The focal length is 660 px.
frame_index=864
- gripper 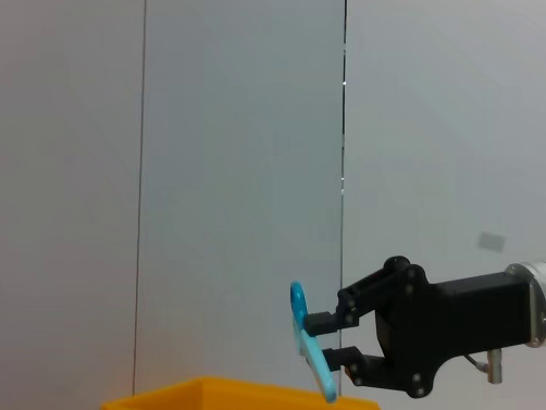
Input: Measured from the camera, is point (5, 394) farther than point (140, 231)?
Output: Nope.
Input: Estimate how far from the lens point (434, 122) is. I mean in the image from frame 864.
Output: Its depth is about 860 millimetres.
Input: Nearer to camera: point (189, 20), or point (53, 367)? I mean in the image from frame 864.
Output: Pretty sure it's point (53, 367).
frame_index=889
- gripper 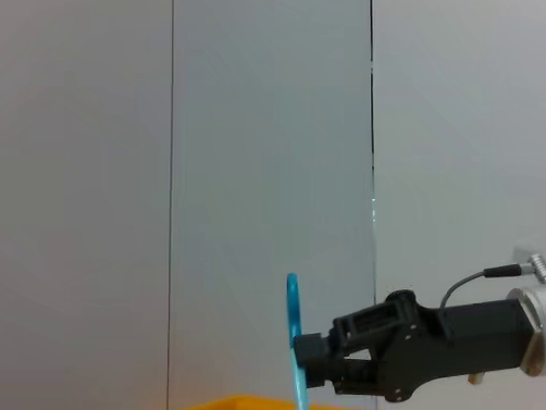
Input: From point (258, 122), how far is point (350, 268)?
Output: The distance is about 258 millimetres.
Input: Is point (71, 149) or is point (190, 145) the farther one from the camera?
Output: I think point (190, 145).
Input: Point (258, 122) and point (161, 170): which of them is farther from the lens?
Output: The farther one is point (258, 122).
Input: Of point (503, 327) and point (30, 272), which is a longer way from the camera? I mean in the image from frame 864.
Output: Point (30, 272) is deeper.
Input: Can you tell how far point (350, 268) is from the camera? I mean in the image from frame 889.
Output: I'd estimate 858 millimetres.
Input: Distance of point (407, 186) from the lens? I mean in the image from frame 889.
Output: Around 892 millimetres.
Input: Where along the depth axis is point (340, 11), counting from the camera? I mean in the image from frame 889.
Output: Around 865 millimetres.
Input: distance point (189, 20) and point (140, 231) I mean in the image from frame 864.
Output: Just about 209 millimetres.
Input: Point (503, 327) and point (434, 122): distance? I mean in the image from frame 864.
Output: 501 millimetres or so.
